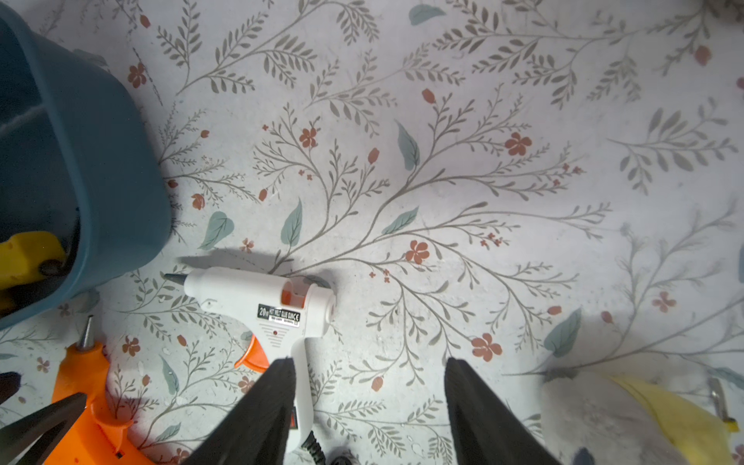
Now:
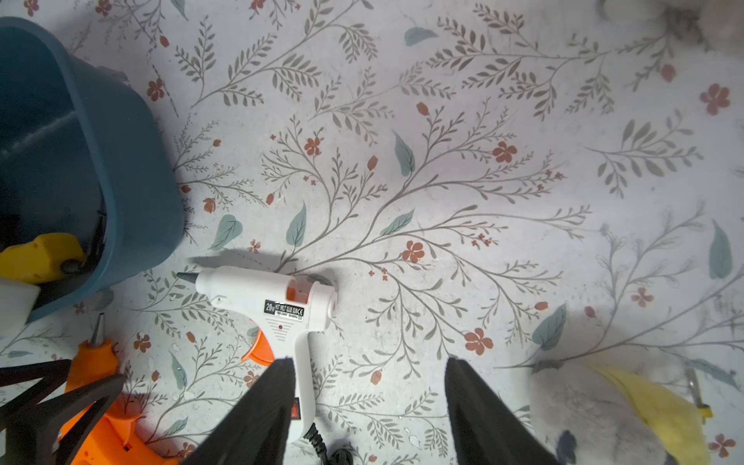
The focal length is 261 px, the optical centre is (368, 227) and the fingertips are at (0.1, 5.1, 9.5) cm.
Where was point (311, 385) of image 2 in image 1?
[309, 391]
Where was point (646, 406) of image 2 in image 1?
[673, 424]
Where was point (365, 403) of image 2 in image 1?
[366, 410]
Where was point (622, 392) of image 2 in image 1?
[643, 406]
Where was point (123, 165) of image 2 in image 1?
[98, 158]
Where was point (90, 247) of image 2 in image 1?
[70, 247]
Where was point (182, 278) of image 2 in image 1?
[171, 279]
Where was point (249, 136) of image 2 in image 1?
[240, 126]
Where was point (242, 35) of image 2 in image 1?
[230, 14]
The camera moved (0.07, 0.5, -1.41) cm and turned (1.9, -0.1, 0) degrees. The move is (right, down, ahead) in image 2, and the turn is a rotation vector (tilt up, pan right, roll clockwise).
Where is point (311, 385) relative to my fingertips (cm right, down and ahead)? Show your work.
Match in image 1: (309, 391)
Lens distortion: small
Without the rotation = (309, 391) rotated by (-1.9, 0.1, 0) degrees = (308, 403)
Shift in y = 403 - 385 = 18 px
Pixels from centre = 403 - 227 = 176 px
Depth = (focal length * move down - pixels from centre * move ahead) / shift = (261 * 0.5 - 176 * (-1.41)) / 18 = (130.5 - (-248.16)) / 18 = 378.66 / 18 = 21.0 cm
Right of the camera ~ -4.6 cm
Down from the camera ~ 11.8 cm
From the fingertips = (right, down, depth) - fingertips = (-4.6, 11.8, 21.0) - (0.1, 5.1, 9.5) = (-4.7, 6.7, 11.5) cm
Would the fingertips close on that exact spot? no
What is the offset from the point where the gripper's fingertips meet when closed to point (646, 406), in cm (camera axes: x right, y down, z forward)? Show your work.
Match in image 1: (673, 424)
Lens distortion: small
Without the rotation = (673, 424) rotated by (-1.9, 0.1, 0) degrees = (682, 438)
Shift in x = 682 - 646 = 36 px
Pixels from centre = 682 - 368 = 314 px
Depth = (focal length * move right - pixels from centre * move ahead) / shift = (261 * 0.07 - 314 * (-1.41)) / 36 = (18.27 - (-442.74)) / 36 = 461.01 / 36 = 12.8 cm
Right of the camera ~ 13.7 cm
Down from the camera ~ 8.2 cm
From the fingertips = (right, down, depth) - fingertips = (13.7, 8.2, 12.8) - (0.1, 5.1, 9.5) = (13.6, 3.1, 3.3) cm
Would the fingertips close on that exact spot? no
